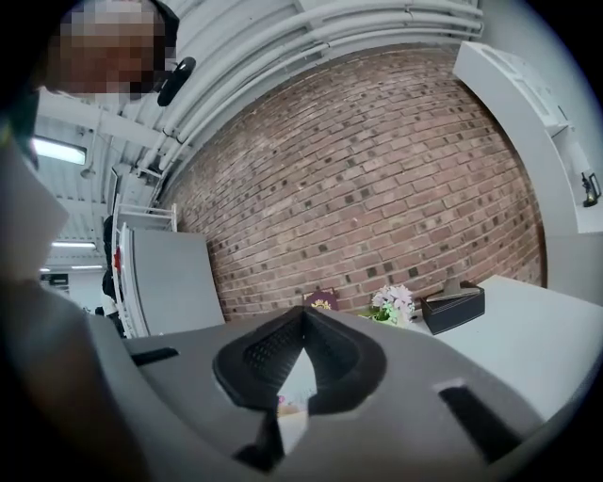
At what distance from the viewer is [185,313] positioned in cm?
61.5

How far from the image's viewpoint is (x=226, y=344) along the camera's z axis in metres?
0.051

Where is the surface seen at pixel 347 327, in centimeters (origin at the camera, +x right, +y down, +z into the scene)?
(2.6, 5.3, 7.2)

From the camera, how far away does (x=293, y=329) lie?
87mm

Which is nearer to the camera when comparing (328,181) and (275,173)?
(328,181)

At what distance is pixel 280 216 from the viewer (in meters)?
0.771

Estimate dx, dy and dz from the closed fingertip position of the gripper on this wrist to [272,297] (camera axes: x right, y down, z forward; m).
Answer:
(-0.166, 0.300, 0.664)

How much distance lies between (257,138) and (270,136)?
0.118 metres

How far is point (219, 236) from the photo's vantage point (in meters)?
0.967

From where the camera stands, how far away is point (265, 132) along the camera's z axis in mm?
854

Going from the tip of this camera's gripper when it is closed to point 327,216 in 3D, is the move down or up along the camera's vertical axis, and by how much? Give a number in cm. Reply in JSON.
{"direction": "up", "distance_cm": 14.8}

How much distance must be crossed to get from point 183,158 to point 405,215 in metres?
2.307

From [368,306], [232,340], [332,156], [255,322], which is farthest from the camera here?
[332,156]

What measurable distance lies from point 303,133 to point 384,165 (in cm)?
49.9

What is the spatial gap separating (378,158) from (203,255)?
3.941 feet

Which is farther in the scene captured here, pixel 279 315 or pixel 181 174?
pixel 181 174

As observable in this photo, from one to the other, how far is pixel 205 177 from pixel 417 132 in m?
1.580

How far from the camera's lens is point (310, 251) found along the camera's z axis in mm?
699

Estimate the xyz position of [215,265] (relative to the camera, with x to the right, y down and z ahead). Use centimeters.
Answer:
(-66.7, 22.4, 97.4)

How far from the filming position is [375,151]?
59.0 cm

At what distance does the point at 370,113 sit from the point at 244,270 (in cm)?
119.6

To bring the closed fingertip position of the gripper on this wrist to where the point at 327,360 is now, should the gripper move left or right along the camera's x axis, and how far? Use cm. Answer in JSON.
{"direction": "right", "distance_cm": 2.3}

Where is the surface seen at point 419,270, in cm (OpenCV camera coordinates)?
(50.7, 15.2, 50.5)

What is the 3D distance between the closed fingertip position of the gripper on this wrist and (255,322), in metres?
0.037

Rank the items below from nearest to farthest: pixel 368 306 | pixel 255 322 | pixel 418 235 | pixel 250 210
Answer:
pixel 255 322 → pixel 418 235 → pixel 368 306 → pixel 250 210

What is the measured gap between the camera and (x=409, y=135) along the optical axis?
521mm

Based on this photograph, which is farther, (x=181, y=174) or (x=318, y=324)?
(x=181, y=174)
